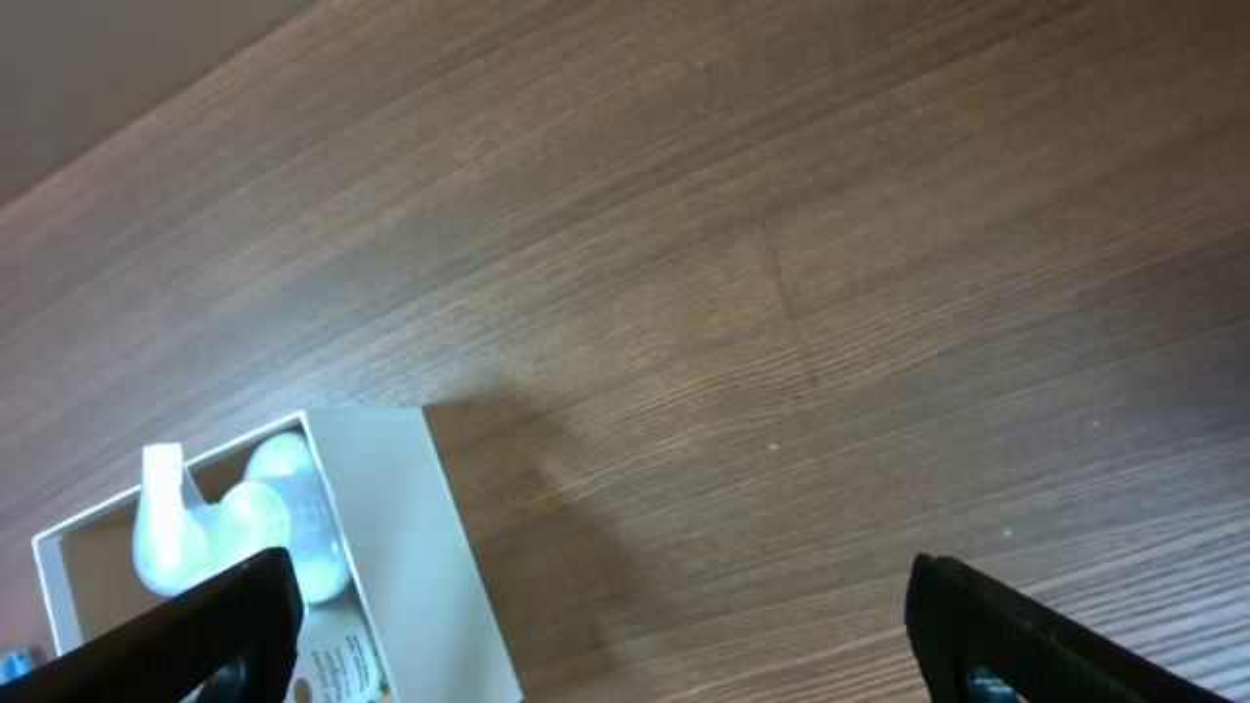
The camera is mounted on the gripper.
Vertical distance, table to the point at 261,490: 12.6 centimeters
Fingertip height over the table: 26.4 centimeters
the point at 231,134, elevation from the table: 0.0 centimeters
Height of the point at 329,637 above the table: 10.0 centimeters
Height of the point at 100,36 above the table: 6.3 centimeters
